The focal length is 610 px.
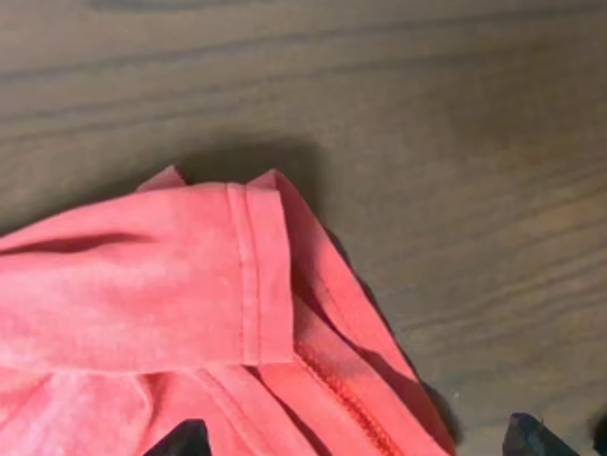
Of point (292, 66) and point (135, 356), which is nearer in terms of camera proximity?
point (135, 356)

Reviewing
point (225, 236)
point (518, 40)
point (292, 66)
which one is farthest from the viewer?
point (292, 66)

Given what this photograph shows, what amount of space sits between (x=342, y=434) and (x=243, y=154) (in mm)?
120

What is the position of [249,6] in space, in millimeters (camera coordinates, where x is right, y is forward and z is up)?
(-23, 268, 96)

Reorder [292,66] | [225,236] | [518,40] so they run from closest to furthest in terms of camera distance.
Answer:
[225,236] < [518,40] < [292,66]

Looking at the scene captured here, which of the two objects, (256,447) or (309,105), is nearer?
(256,447)

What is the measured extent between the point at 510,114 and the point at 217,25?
0.131 metres

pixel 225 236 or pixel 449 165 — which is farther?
pixel 449 165

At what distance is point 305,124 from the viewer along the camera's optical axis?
0.255 meters

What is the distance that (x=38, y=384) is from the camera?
10.01 inches

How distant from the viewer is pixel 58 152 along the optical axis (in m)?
0.280

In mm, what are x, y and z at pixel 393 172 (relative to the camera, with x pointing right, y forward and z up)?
(37, 244, 22)

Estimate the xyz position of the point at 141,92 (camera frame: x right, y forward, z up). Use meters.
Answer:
(-0.070, 0.274, 0.059)

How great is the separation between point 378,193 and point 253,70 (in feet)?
0.252

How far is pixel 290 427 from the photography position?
0.227m

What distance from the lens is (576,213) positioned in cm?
22.5

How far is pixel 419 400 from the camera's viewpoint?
22.8 cm

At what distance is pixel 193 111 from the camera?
0.877 feet

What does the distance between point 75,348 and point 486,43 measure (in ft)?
0.646

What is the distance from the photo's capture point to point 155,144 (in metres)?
0.269

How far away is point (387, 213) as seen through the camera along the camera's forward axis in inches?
9.53

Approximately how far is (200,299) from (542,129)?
14.6cm

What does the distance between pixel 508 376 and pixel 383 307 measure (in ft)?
0.178
